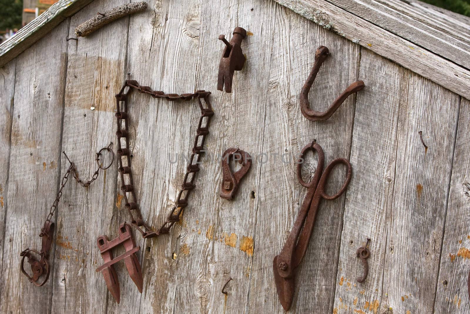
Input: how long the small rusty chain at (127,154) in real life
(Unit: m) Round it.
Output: 0.30
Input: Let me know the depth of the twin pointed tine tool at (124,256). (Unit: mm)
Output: 1296
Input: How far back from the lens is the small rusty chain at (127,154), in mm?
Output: 1319
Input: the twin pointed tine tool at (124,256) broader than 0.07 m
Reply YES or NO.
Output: YES
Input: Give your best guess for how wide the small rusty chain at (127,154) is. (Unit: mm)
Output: 172
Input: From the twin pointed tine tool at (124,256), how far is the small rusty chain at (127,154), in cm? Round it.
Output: 22
